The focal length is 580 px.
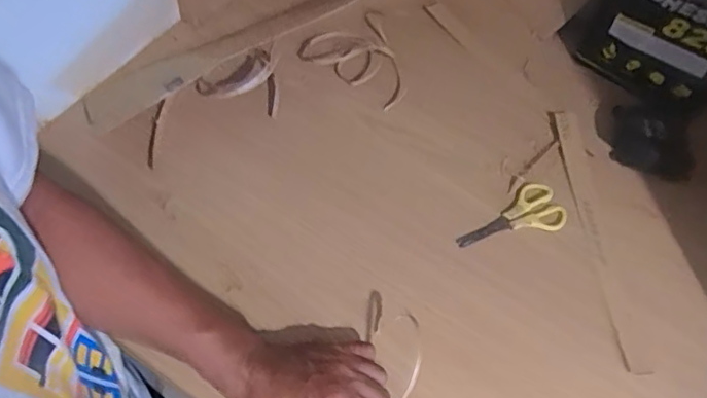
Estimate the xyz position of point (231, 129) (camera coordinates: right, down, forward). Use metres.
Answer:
(-0.139, -0.080, 0.659)

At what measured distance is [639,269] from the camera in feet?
1.984

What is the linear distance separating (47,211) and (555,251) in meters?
0.475

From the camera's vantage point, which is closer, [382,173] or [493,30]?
[382,173]

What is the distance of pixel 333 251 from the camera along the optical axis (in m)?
0.589

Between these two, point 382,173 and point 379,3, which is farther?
point 379,3

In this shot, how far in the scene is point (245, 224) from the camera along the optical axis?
0.602 meters

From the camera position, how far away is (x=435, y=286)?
0.578m

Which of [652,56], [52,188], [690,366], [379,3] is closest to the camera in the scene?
[52,188]

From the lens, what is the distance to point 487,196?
0.635 meters

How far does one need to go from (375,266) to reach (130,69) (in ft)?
1.173

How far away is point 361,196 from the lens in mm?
623

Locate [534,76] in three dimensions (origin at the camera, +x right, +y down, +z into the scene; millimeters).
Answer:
(230, -155, 732)

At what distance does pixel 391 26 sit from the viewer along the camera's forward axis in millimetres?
753

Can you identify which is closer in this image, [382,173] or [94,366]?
[94,366]

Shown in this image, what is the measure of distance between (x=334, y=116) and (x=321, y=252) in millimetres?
175

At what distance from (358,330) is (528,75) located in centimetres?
40.0

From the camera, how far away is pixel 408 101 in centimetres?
71.1

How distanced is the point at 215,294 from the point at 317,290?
9.8 cm

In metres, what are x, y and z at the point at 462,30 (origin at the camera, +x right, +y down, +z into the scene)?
(0.145, -0.224, 0.767)

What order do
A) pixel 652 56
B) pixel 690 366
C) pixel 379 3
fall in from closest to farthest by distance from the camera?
pixel 690 366 < pixel 652 56 < pixel 379 3

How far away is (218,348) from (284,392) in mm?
63

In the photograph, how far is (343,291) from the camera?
22.53 inches
